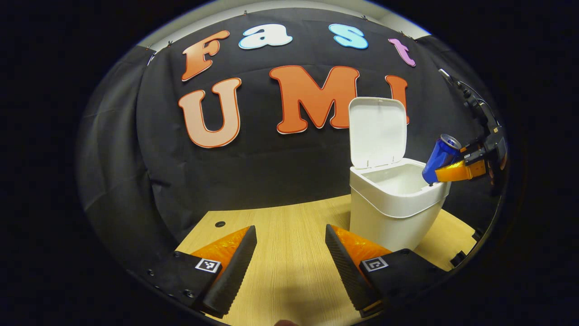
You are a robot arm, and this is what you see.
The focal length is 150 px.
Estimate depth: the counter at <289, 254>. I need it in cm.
39.9 centimeters
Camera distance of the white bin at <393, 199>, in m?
0.172 meters
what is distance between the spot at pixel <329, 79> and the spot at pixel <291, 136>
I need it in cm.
31.4 centimeters
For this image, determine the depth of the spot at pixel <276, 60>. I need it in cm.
41.5 centimeters
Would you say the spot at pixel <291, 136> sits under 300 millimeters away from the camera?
nope
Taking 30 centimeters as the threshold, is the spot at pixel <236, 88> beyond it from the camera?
yep
